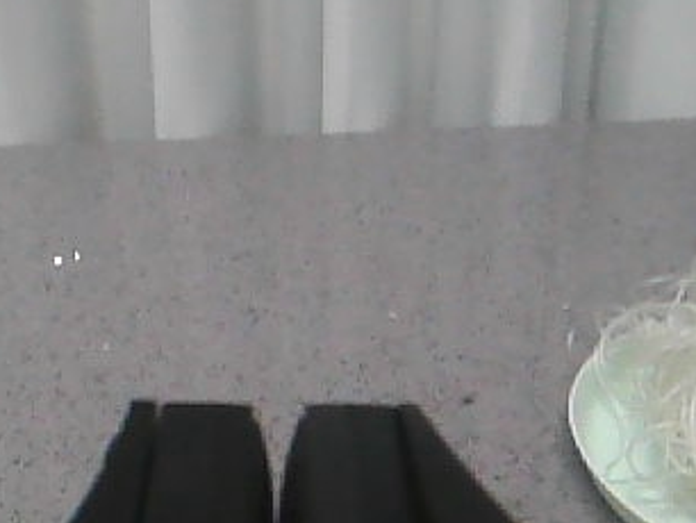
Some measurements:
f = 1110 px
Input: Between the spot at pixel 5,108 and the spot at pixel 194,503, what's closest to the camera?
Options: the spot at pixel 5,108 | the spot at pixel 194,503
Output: the spot at pixel 194,503
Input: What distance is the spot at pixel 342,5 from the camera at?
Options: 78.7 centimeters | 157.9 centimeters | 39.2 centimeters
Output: 78.7 centimeters
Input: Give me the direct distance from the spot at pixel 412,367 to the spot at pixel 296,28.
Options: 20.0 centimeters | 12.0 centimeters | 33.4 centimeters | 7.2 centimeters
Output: 33.4 centimeters
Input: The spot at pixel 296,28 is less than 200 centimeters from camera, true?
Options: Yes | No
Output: Yes
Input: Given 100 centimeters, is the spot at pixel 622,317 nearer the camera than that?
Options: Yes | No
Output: Yes
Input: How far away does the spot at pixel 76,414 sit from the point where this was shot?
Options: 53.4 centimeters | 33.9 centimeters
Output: 53.4 centimeters
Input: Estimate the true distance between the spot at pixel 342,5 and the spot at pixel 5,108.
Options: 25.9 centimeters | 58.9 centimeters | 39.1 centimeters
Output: 25.9 centimeters
